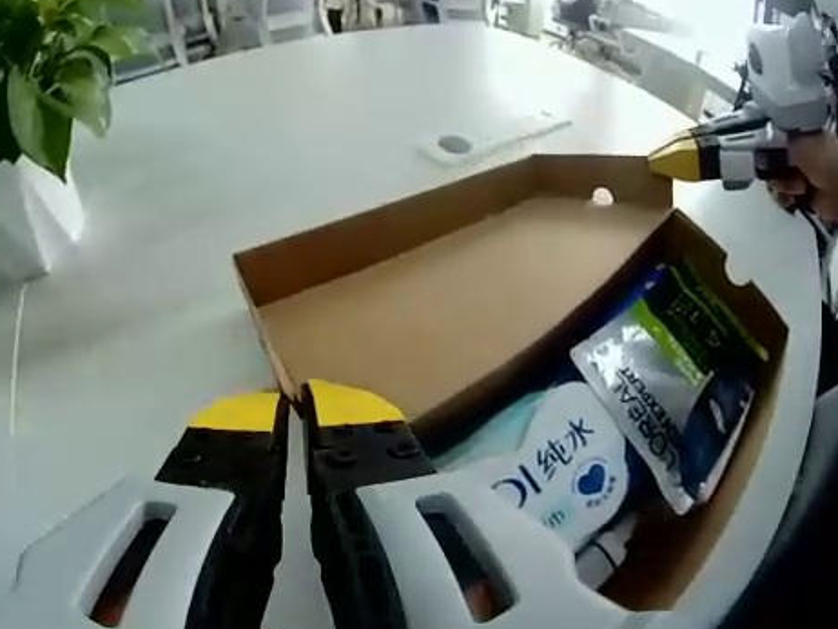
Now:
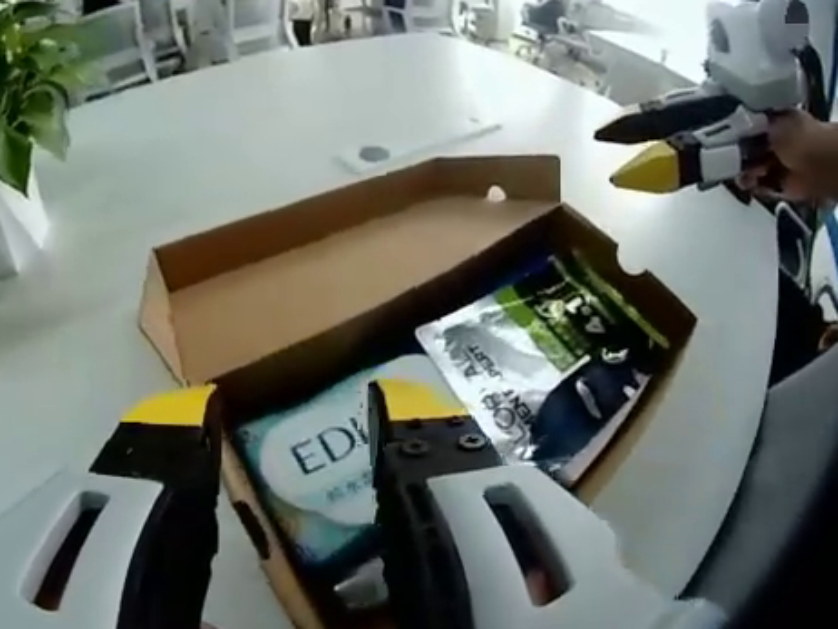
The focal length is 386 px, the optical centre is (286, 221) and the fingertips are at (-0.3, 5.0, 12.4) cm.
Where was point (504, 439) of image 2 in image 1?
[657, 466]
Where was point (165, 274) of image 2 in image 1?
[250, 284]
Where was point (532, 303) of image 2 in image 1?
[662, 317]
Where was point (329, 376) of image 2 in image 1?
[481, 408]
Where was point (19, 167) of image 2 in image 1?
[54, 144]
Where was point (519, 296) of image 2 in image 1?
[650, 310]
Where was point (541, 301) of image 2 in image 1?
[669, 315]
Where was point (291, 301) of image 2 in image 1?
[415, 314]
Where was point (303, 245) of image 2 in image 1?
[413, 248]
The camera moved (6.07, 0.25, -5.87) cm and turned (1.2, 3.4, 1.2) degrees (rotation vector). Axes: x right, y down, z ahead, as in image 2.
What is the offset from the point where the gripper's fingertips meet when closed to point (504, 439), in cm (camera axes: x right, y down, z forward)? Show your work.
Same point in image 1: (657, 466)
Lens distortion: too large to triangulate
Depth by eye: about 14.9 cm
Right of the camera: about 11.1 cm
Down from the camera: about 11.1 cm
Offset = (right, down, depth) - fingertips = (11.1, 11.1, 14.9) - (-0.3, 5.0, 12.4) = (11.4, 6.1, 2.5) cm
Between the fingers? no
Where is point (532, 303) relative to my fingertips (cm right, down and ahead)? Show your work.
Same point in image 1: (662, 317)
Lens distortion: too large to triangulate
Depth by eye: about 21.5 cm
Right of the camera: about 16.4 cm
Down from the camera: about 5.5 cm
Offset = (right, down, depth) - fingertips = (16.4, 5.5, 21.5) - (-0.3, 5.0, 12.4) = (16.7, 0.5, 9.1) cm
Between the fingers? no
